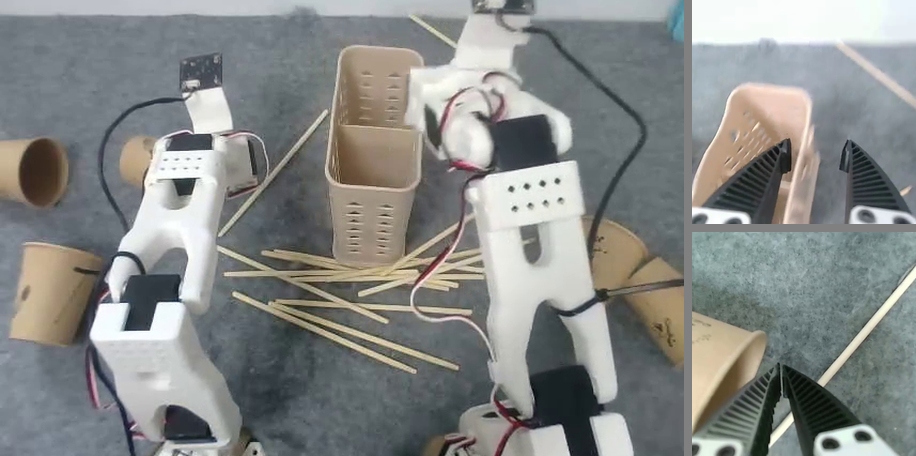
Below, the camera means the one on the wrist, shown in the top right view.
The estimated depth of the stray chopstick @ [879, 74] from the camera is thirty-six centimetres.
The spot at pixel [743, 105] has a depth from the camera of twenty-two centimetres.
The depth at the spot at pixel [888, 145] is thirty-one centimetres.
